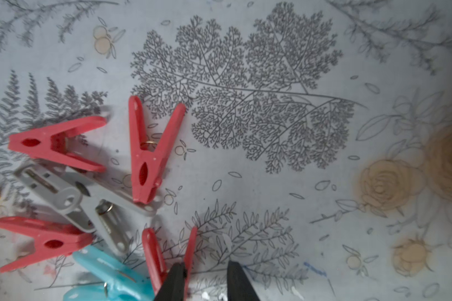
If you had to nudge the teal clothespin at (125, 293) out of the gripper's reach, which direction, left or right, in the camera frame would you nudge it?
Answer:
left
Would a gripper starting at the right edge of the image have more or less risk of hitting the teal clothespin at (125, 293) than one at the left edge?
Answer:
less
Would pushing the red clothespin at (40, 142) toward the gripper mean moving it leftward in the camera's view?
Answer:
no
